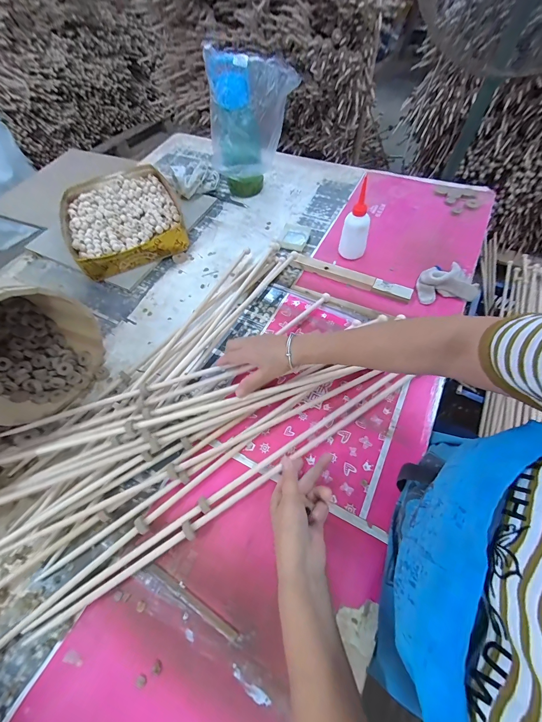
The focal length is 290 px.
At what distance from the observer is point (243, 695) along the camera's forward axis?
13.21 inches

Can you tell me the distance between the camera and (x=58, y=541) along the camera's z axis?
0.423m

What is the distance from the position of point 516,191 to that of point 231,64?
48.00 inches

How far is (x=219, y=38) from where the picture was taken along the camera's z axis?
3.584ft

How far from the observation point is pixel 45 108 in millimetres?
1694

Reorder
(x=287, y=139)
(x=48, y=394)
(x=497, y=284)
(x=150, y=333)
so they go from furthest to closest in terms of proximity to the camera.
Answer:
(x=287, y=139), (x=497, y=284), (x=150, y=333), (x=48, y=394)

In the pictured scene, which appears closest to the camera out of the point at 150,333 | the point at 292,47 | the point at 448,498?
the point at 448,498

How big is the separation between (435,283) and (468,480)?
0.469 m

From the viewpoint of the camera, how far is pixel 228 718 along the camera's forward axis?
327 millimetres

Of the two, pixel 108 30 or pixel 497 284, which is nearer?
pixel 497 284

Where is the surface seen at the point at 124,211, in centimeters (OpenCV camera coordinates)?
(-40.1, -41.0, 78.6)

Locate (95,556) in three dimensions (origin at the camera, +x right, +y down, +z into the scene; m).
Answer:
(-0.254, 0.284, 0.416)

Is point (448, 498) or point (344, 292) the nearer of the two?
point (448, 498)

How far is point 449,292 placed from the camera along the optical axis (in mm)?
599

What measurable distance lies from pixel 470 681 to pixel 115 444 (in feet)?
1.545

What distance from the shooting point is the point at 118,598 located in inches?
15.22

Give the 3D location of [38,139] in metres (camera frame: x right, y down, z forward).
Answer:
(-1.419, -1.349, 1.746)

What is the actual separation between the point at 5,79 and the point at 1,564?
2332 mm

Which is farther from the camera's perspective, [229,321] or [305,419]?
[229,321]

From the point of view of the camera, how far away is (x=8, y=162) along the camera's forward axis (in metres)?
1.577

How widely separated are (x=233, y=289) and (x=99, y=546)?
1.743ft

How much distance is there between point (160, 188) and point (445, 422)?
110.9cm

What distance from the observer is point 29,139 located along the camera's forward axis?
5.590 ft
